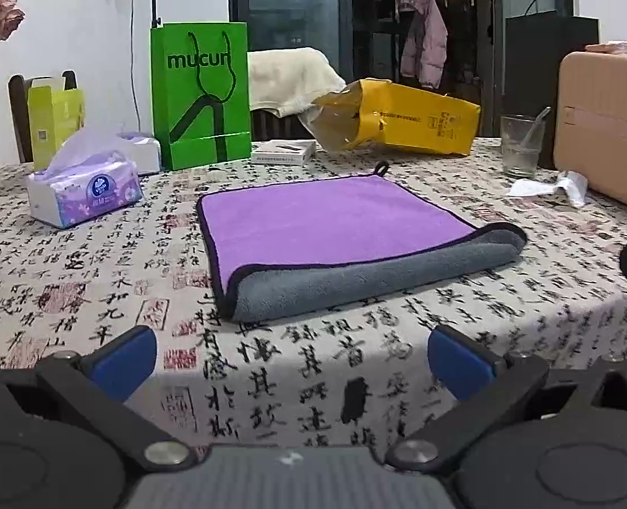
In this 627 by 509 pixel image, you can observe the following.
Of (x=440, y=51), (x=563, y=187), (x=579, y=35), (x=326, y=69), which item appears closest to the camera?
(x=563, y=187)

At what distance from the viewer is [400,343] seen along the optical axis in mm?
285

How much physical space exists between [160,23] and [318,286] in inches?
75.63

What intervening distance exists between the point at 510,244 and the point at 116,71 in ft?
6.30

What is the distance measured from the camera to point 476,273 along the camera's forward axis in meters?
0.38

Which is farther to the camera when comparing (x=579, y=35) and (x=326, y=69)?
(x=326, y=69)

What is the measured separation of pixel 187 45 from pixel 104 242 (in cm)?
43.2

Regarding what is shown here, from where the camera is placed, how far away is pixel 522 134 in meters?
0.66

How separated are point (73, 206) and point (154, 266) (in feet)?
0.59

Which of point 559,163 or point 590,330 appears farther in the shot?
point 559,163

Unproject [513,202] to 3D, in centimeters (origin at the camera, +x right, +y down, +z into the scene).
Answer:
(28.9, -7.1, 56.5)

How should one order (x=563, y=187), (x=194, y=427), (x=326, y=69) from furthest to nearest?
1. (x=326, y=69)
2. (x=563, y=187)
3. (x=194, y=427)

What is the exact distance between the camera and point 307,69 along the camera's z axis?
5.268 feet

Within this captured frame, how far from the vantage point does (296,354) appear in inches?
10.81

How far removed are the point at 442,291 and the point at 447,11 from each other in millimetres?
3605

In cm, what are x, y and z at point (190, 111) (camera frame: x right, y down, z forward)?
(-22.4, -26.0, 72.4)

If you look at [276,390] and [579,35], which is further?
[579,35]

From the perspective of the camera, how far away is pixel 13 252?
1.307 feet

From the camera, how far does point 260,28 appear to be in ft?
7.02

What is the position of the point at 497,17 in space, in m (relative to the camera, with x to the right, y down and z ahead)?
(1.211, -1.490, 2.247)

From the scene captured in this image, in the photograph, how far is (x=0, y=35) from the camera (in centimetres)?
46.1

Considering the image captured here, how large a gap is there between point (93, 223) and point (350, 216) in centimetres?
32.1

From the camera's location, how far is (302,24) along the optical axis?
217.9 cm
